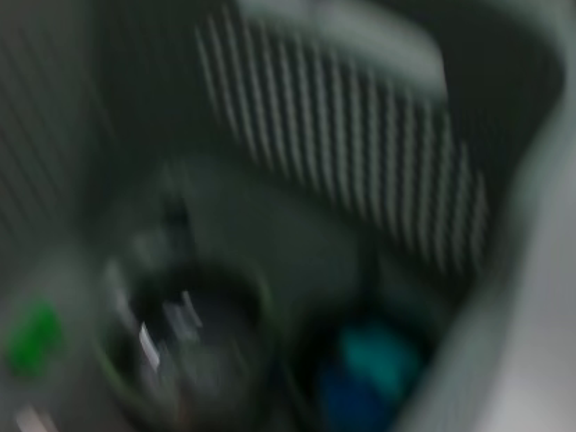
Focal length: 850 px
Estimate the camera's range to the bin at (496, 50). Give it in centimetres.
31
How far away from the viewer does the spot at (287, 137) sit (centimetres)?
45
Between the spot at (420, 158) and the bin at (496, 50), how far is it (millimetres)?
89
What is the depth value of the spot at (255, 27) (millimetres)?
398
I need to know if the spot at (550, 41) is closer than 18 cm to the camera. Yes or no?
No.
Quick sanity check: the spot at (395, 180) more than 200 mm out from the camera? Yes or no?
Yes.
